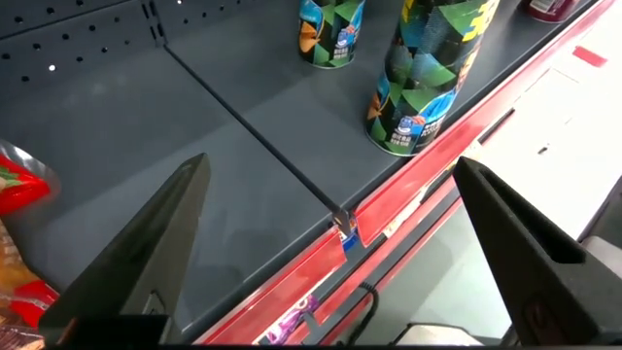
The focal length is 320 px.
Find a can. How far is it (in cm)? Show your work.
Location: (331, 17)
Endpoints: (299, 34), (358, 34)
Span in pixels = 358 - 299 = 59 px
True span: about 6.3 cm
Depth = focal length * true span / span in pixels = 320 * 6.3 / 59 = 34.2 cm
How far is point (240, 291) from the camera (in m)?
0.22
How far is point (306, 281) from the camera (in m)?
0.25
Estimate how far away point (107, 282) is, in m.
0.07
